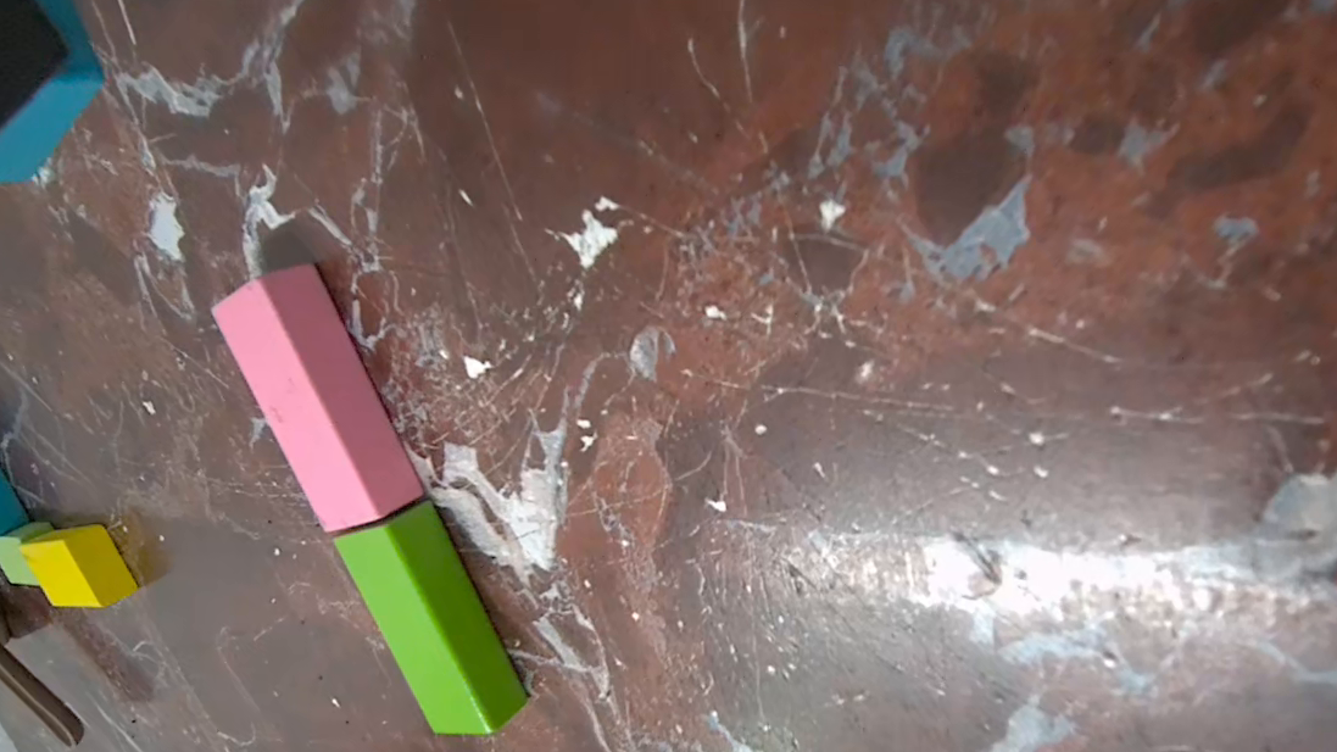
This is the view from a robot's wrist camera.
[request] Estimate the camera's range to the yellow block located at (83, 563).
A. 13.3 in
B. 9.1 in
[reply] A
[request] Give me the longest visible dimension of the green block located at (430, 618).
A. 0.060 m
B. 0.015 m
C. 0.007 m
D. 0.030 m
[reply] A
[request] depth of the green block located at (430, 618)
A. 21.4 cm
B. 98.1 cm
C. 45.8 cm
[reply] A
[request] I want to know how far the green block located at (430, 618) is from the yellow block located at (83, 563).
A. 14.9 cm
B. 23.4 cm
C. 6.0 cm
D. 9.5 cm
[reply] B
